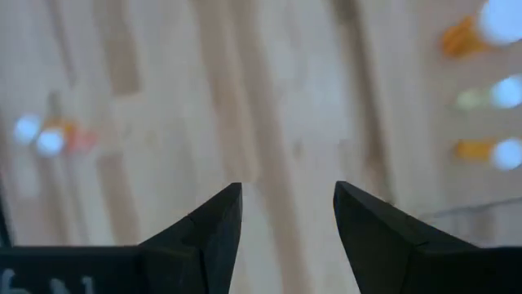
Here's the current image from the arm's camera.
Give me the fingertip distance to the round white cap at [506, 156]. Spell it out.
Twenty-four centimetres
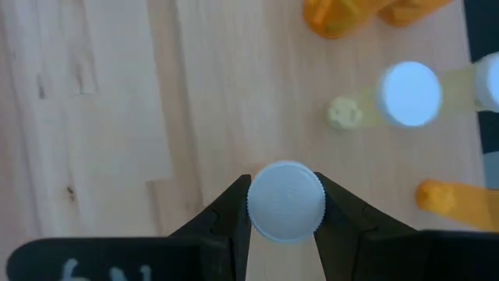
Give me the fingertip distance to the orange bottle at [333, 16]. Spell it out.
Ten centimetres
